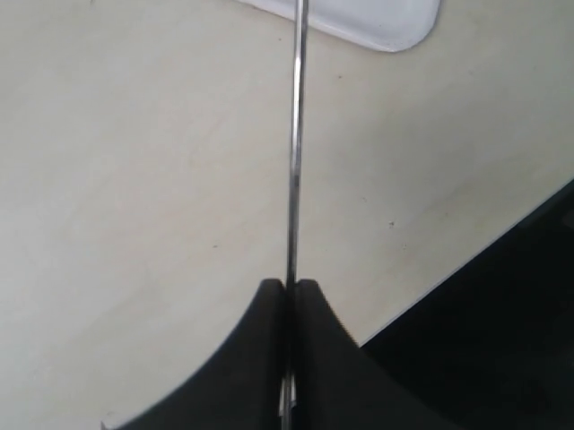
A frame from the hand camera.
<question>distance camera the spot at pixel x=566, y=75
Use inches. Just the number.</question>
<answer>11.4</answer>
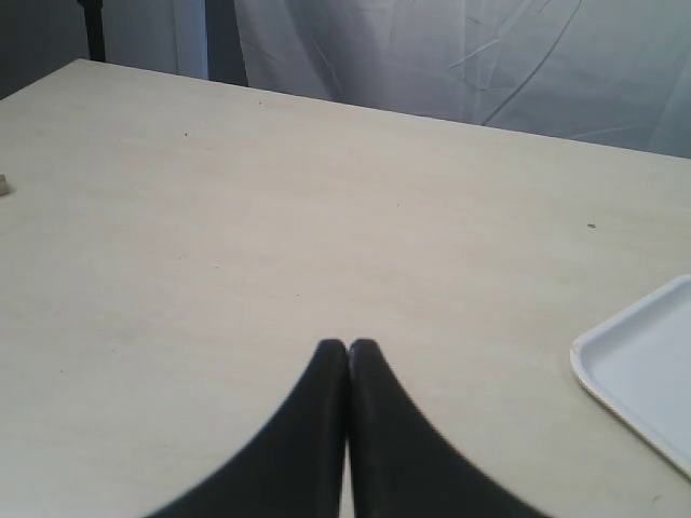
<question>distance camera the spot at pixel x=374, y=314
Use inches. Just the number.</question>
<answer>14.4</answer>
